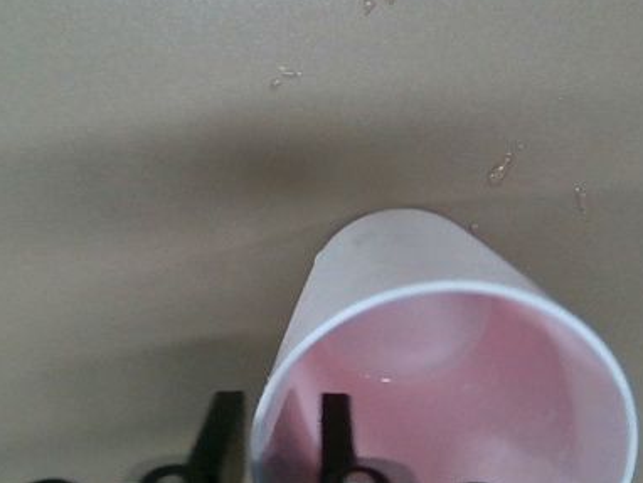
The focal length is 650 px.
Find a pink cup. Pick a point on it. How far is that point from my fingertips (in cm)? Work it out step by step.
Where the fingertips would meet: pixel (280, 433), depth ≈ 16.4 cm
Pink cup: pixel (475, 381), depth ≈ 19.4 cm
Forward = object depth - fingertip depth = 19.4 - 16.4 = 3.0 cm
Right of the fingertips ≈ 5.6 cm
Down from the fingertips ≈ -0.4 cm
Distance = sqrt(forward^2 + right^2 + down^2) = sqrt(3.0^2 + 5.6^2 + (-0.4)^2) = 6.4 cm
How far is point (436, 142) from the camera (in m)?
0.193
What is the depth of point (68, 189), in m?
0.193
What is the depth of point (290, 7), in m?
0.181
